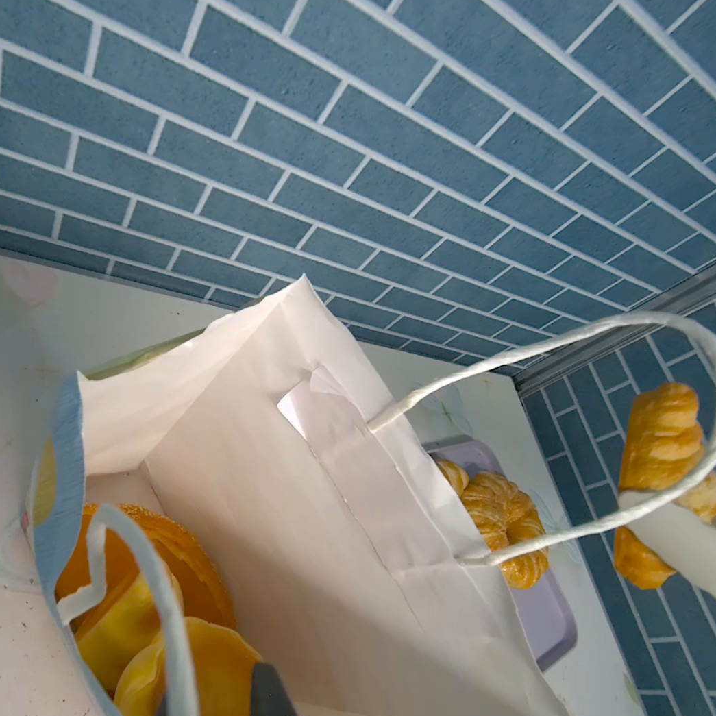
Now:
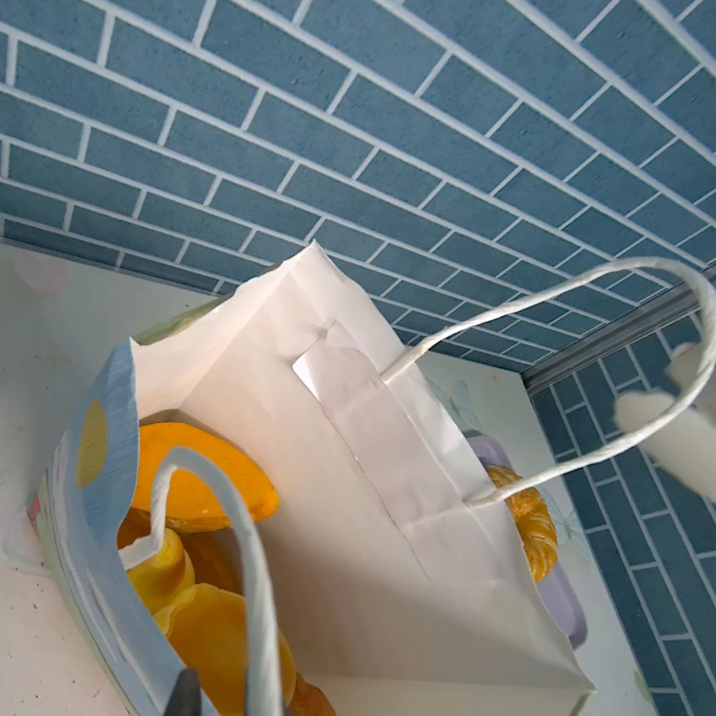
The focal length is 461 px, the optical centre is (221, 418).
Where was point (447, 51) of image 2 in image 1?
[437, 61]
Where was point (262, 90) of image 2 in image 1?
[252, 99]
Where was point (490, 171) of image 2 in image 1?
[482, 180]
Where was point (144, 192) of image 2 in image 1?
[134, 201]
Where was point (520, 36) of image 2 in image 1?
[511, 48]
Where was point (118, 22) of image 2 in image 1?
[105, 32]
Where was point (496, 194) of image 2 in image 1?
[487, 203]
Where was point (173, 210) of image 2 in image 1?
[163, 219]
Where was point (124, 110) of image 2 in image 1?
[112, 120]
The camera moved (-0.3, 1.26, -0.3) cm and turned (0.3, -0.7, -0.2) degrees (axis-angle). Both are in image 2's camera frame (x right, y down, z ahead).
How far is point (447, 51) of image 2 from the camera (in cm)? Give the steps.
Match in image 1: (437, 61)
Lens distortion: small, but non-square pixels can throw off triangulation
Estimated depth ≈ 36.9 cm
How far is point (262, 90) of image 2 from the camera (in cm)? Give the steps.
Match in image 1: (252, 99)
Lens distortion: small, but non-square pixels can throw off triangulation
Estimated depth ≈ 38.2 cm
